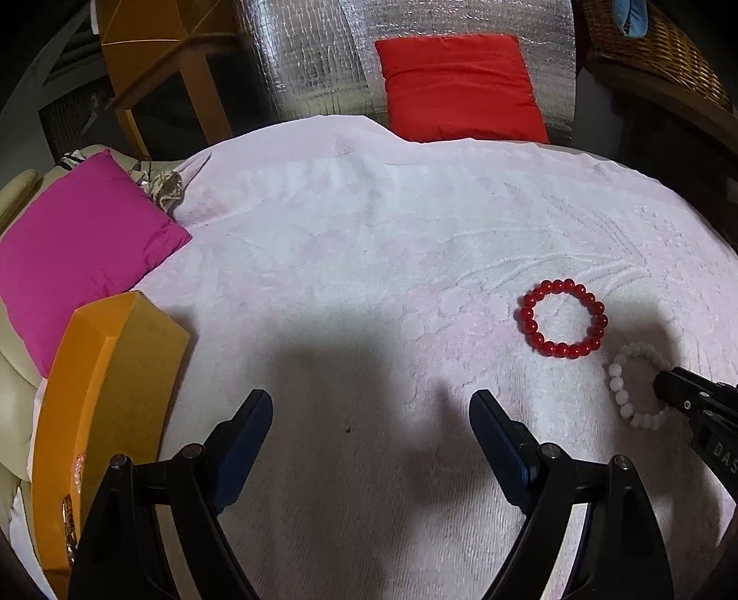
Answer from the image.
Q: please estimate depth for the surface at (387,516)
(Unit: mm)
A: 116 millimeters
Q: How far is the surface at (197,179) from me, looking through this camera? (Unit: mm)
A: 438 millimeters
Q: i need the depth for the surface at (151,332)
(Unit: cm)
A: 15.8 centimeters
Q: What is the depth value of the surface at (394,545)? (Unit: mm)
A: 105 millimeters
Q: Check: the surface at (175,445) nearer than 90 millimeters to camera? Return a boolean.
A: false
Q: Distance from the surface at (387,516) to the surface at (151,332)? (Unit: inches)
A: 7.5 inches
